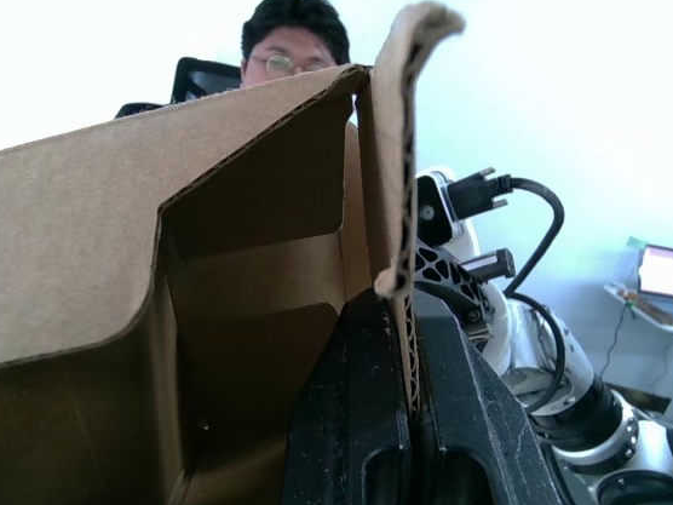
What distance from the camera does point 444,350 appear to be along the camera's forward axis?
2.71 inches

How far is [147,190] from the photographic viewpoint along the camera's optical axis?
69 mm

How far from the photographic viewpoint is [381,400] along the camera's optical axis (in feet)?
0.205

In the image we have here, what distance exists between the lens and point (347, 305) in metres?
0.078

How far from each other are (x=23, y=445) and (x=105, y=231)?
41 millimetres

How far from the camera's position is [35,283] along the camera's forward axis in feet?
0.210

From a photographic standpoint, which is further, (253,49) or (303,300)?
(253,49)

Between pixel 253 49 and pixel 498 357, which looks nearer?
pixel 498 357

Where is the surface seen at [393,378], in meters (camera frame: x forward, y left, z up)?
(0.065, -0.008, -0.017)

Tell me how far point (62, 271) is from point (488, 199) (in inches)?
8.30

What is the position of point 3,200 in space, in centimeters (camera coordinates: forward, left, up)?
(7.4, 5.2, 0.8)

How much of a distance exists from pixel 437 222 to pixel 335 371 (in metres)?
0.187

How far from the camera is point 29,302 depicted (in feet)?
0.205

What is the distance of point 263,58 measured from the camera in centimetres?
90.6

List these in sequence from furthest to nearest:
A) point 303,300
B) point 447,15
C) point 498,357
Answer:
point 498,357 > point 303,300 > point 447,15

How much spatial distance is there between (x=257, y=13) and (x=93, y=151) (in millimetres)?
945

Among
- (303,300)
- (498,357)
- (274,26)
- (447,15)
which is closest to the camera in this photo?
(447,15)

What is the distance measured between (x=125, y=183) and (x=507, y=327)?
0.718ft

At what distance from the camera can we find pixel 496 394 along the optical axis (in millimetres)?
66

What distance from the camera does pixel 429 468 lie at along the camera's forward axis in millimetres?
60

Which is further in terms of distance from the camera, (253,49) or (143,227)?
(253,49)

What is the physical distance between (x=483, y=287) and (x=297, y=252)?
0.113 metres

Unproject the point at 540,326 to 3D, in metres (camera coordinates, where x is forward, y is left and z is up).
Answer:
(0.307, -0.133, -0.048)
